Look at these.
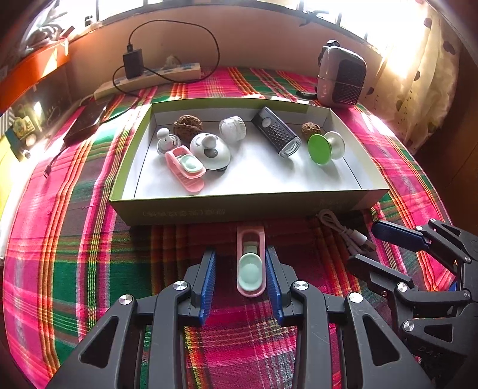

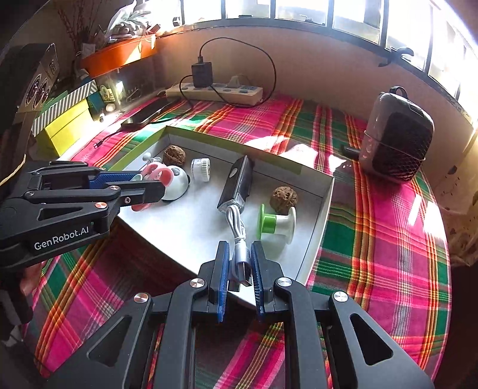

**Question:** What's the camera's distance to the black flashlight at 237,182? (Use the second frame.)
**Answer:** Maybe 177 mm.

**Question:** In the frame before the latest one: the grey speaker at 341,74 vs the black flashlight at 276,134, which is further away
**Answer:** The grey speaker lies farther out.

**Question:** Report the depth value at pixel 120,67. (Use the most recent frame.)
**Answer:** About 336 mm.

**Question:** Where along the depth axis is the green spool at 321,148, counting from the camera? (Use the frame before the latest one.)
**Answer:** Close to 175 mm.

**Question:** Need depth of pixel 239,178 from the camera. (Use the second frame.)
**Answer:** Depth: 180 mm.

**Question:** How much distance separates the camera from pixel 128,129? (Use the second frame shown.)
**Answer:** Somewhere near 322 mm.

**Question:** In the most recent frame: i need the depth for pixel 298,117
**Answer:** 338 mm from the camera.

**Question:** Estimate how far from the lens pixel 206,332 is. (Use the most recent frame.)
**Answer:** The depth is 119 mm.

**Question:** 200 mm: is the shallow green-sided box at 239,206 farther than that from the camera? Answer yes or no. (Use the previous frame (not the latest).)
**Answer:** No.

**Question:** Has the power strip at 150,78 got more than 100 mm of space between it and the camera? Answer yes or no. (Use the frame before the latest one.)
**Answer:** Yes.

